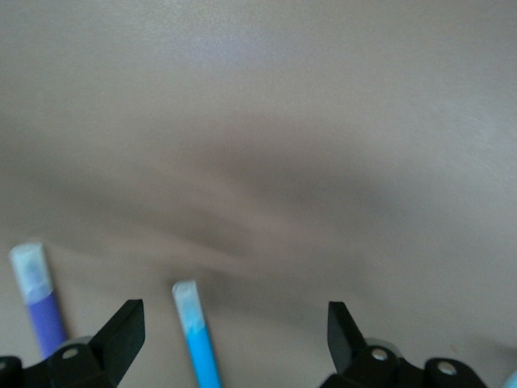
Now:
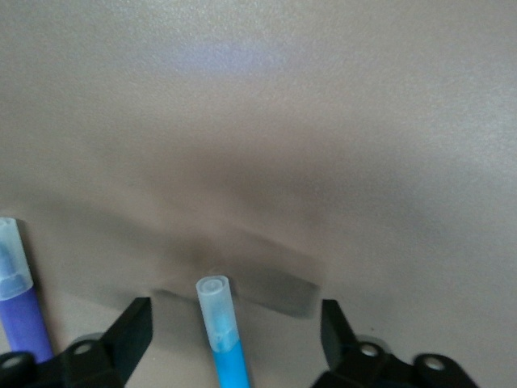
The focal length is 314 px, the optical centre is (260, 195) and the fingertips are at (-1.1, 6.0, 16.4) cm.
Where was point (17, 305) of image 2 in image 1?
[41, 305]
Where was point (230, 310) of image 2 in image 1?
[197, 306]
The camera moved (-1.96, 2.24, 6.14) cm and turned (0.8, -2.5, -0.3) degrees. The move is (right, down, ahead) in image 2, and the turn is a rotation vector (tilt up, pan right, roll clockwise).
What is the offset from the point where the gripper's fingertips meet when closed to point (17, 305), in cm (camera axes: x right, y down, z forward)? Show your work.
In image 1: (41, 305)
Lens distortion: small
Corrected for the turn = (41, 305) rotated by (-0.8, 2.5, 0.3) degrees = (59, 306)
Parallax in x = 59 - 17 = 42 px
Pixels from centre = 59 - 260 = -201 px
Depth = (focal length × move right - pixels from centre × move ahead) / parallax = (314 × (-1.96) - (-201) × 6.14) / 42 = (-615.44 - (-1234.14)) / 42 = 618.7 / 42 = 14.7 cm
Right of the camera ≈ -11.6 cm
Down from the camera ≈ 5.2 cm
Offset = (right, down, depth) - fingertips = (-11.6, 5.2, 14.7) - (-1.1, 6.0, 16.4) = (-10.5, -0.8, -1.7) cm
Between the fingers? no
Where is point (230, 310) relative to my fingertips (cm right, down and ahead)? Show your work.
In image 1: (197, 306)
Lens distortion: small
Corrected for the turn = (197, 306) rotated by (-0.8, 2.5, 0.3) degrees = (210, 310)
Parallax in x = 210 - 230 = -20 px
Pixels from centre = 210 - 260 = -50 px
Depth = (focal length × move right - pixels from centre × move ahead) / parallax = (314 × (-1.96) - (-50) × 6.14) / (-20) = (-615.44 - (-307)) / (-20) = -308.44 / (-20) = 15.4 cm
Right of the camera = (x - centre x) × depth / focal length = (230 - 260) × 15.4 / 314 = -1.5 cm
Down from the camera = (y - centre y) × depth / focal length = (310 - 195) × 15.4 / 314 = 5.6 cm
Offset = (right, down, depth) - fingertips = (-1.5, 5.6, 15.4) - (-1.1, 6.0, 16.4) = (-0.4, -0.4, -1.0) cm
Between the fingers? yes
